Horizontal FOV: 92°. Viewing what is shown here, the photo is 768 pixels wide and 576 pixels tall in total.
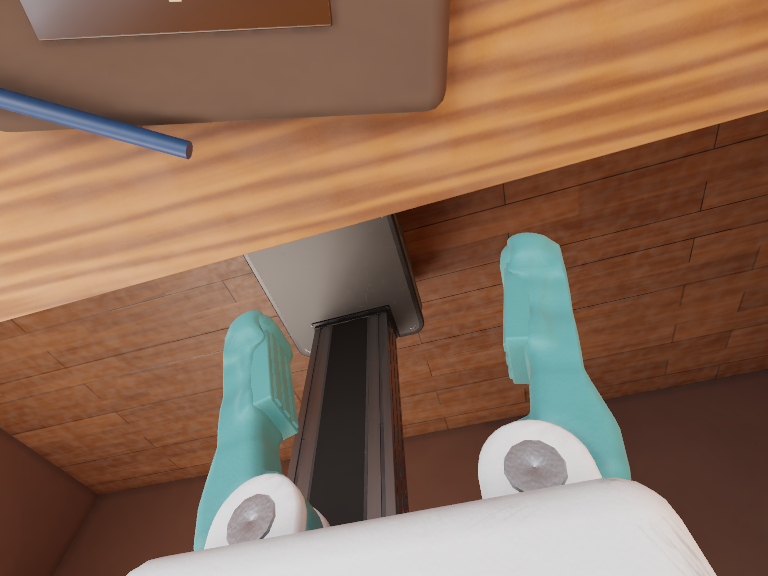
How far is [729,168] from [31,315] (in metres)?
2.379

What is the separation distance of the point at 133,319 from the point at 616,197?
1.716 metres

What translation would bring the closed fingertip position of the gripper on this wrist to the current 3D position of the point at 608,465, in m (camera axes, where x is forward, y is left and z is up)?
(-0.065, -0.034, -0.024)

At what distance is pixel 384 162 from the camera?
34.0 cm

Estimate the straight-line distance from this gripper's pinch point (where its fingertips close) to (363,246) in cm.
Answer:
84.5

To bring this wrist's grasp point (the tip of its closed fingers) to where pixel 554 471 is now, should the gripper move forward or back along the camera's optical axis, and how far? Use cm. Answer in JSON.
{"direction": "back", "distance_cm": 6.6}

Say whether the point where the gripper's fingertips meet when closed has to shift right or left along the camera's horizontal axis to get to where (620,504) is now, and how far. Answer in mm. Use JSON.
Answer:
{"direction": "right", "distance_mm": 24}

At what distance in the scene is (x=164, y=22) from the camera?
24.6 centimetres

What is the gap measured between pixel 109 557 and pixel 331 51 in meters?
2.474

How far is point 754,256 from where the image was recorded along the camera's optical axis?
129.7cm

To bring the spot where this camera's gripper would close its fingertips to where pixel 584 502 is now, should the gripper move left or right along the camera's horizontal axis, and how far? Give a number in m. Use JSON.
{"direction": "right", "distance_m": 0.021}

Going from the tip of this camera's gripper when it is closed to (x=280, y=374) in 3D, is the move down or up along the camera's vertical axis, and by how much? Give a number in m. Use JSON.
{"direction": "down", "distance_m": 0.021}

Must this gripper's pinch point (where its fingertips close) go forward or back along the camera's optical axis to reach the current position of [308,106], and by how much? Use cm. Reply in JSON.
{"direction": "forward", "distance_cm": 15.8}

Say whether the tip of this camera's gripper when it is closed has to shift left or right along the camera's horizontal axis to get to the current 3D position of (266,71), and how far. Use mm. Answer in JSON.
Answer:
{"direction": "left", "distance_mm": 85}

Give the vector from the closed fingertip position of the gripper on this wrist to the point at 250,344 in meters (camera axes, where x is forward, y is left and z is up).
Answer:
(-0.012, 0.041, -0.013)

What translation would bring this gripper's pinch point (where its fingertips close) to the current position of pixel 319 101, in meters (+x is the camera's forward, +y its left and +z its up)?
(0.156, 0.049, 0.143)

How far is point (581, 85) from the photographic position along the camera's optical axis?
307 mm

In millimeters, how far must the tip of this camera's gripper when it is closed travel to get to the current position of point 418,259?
1159

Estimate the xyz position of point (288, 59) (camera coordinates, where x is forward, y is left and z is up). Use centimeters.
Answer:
(26.2, 6.7, 16.0)

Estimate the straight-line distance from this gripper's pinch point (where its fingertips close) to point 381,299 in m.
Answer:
0.935
